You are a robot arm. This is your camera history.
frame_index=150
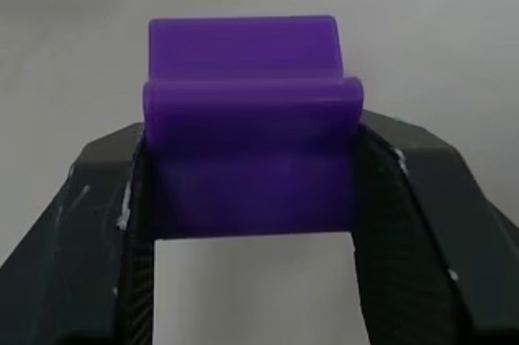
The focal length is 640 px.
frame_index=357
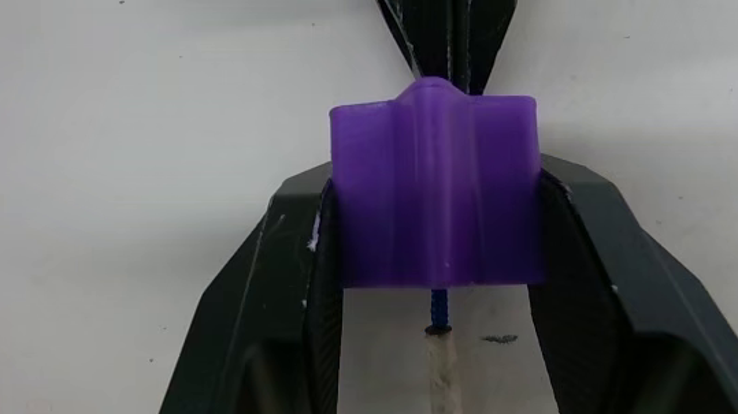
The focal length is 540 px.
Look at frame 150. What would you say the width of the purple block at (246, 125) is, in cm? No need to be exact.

roughly 3 cm

